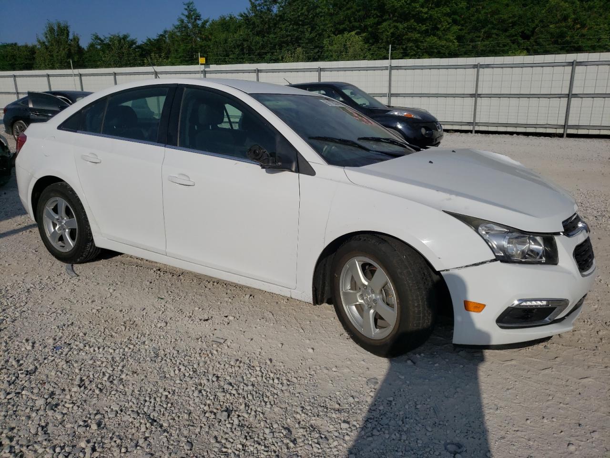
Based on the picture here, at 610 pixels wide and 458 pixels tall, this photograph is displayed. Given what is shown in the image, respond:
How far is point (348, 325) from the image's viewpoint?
3342mm

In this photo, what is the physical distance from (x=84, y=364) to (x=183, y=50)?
44.8 meters

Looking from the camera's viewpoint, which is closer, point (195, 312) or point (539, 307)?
point (539, 307)

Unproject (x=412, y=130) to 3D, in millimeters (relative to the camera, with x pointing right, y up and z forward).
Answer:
(2308, 2094, 10789)

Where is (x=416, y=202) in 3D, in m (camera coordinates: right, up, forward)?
(0.65, 0.16, 2.97)

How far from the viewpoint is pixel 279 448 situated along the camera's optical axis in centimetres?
247

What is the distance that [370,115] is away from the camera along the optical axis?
11203 millimetres

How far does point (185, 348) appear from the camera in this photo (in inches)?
133

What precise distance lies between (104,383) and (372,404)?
1.57m

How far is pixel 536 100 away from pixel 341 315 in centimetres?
1548

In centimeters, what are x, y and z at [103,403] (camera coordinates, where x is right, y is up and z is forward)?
(-112, -97, 280)

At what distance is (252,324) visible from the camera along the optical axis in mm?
3732

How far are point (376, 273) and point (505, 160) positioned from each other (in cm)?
181

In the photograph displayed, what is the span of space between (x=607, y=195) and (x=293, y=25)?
37.1 meters

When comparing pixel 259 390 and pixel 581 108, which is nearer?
pixel 259 390

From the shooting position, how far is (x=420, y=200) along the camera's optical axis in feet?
9.75

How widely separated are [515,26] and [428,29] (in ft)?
21.5

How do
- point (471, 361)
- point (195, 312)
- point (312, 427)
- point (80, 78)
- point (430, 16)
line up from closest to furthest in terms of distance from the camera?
1. point (312, 427)
2. point (471, 361)
3. point (195, 312)
4. point (80, 78)
5. point (430, 16)

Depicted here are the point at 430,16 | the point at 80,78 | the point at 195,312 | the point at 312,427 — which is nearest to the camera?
the point at 312,427

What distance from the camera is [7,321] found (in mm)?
3746

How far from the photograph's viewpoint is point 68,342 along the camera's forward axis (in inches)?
136

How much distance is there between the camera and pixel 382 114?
36.4 feet

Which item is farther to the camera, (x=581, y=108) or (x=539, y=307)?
(x=581, y=108)
